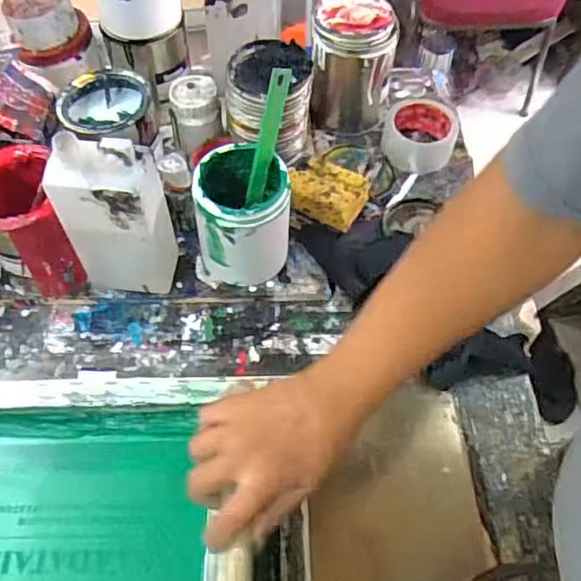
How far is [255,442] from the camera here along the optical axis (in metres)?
0.475

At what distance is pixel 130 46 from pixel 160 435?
0.472m

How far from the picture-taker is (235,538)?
46.3 centimetres

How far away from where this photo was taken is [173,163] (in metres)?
0.647

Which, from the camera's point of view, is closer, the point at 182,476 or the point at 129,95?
the point at 182,476

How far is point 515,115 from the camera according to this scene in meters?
2.059

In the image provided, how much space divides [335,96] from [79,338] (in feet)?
1.500

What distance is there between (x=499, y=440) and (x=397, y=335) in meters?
0.259

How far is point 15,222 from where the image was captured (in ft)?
1.845

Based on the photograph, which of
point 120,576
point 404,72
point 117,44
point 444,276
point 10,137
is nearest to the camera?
point 444,276

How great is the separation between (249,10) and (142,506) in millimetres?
589

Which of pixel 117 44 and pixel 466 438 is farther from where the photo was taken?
pixel 117 44

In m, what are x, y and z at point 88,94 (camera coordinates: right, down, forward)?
(-0.244, -0.238, 0.680)

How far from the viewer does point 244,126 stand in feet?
2.375

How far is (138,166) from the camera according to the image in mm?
526

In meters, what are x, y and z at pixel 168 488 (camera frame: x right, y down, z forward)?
(-0.119, 0.186, 0.594)

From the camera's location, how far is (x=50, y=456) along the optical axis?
1.993 feet

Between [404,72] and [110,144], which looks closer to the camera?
[110,144]

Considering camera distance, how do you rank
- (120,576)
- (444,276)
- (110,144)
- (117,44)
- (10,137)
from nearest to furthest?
1. (444,276)
2. (110,144)
3. (120,576)
4. (10,137)
5. (117,44)

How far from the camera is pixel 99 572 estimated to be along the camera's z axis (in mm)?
564

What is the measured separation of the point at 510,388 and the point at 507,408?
2.2 cm

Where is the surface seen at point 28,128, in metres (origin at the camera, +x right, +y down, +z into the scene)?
(-0.303, -0.188, 0.649)

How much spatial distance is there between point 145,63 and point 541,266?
0.564m
